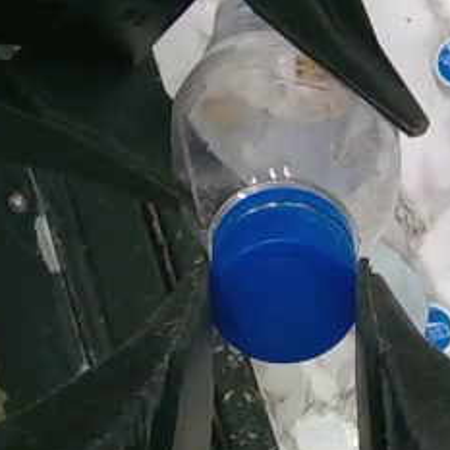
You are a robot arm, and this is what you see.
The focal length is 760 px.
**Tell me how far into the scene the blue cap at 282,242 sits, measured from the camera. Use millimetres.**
About 139 millimetres.

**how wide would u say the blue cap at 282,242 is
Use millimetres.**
About 27 millimetres.

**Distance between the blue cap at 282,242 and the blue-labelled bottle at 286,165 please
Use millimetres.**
About 35 millimetres.

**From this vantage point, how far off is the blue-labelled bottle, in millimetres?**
About 171 millimetres.

